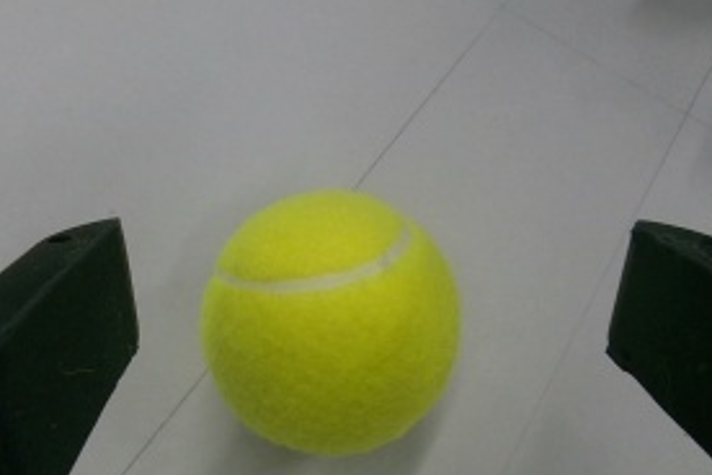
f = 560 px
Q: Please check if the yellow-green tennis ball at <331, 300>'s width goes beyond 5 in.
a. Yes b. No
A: b.
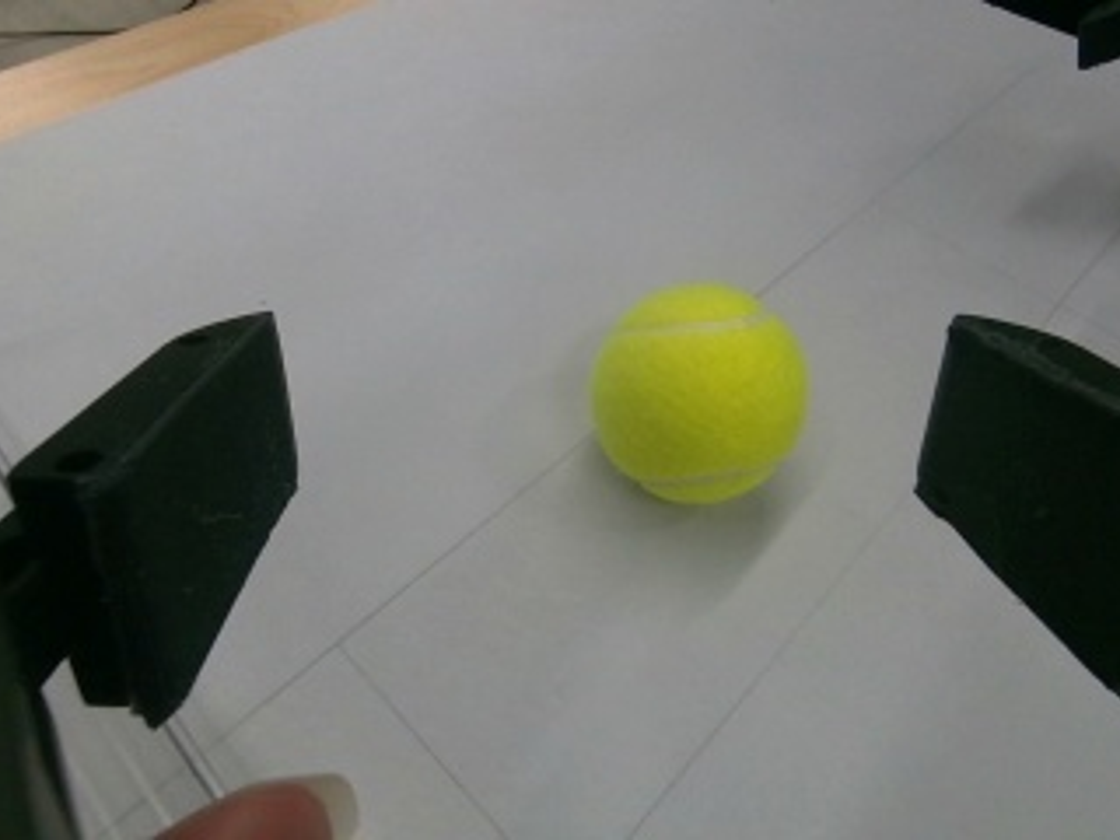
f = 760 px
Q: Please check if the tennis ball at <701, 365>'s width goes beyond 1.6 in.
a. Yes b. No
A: a.
